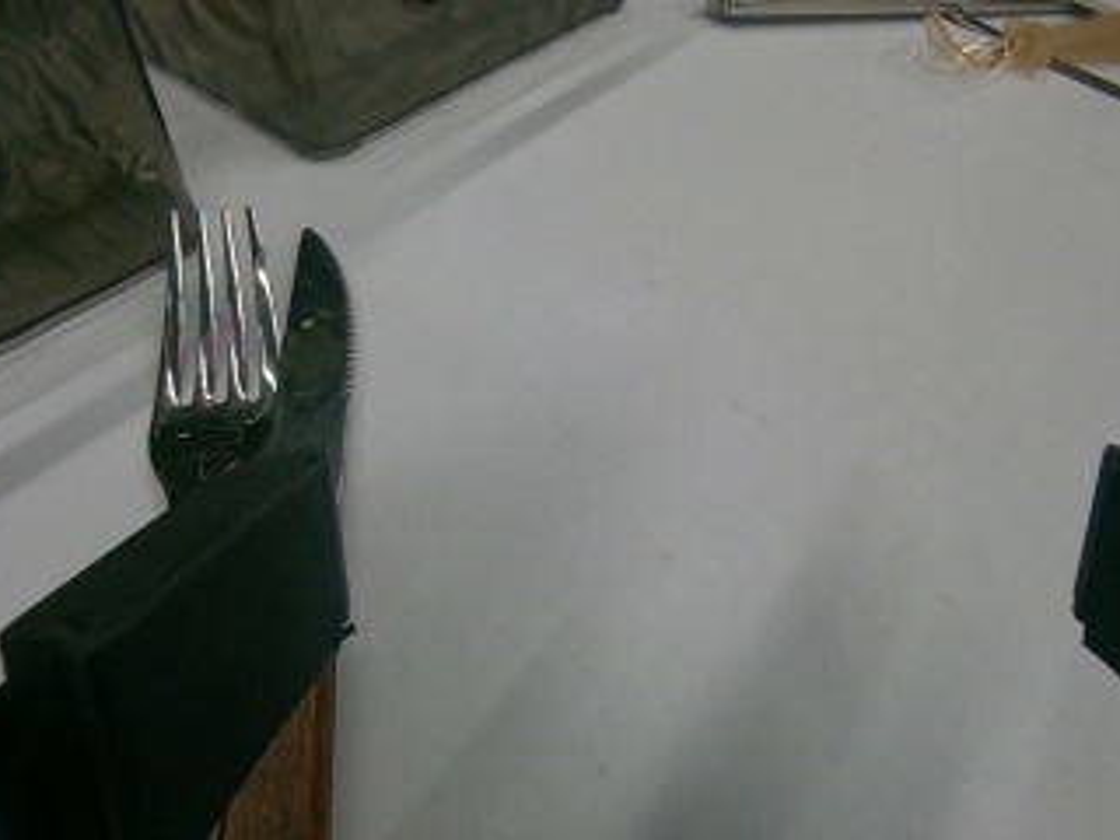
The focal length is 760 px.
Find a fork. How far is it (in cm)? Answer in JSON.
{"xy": [215, 404], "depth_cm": 15.6}
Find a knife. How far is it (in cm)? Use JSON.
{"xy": [281, 803], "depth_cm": 10.3}
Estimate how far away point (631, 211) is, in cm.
21.5
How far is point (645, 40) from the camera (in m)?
0.274
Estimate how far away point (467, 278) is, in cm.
19.1
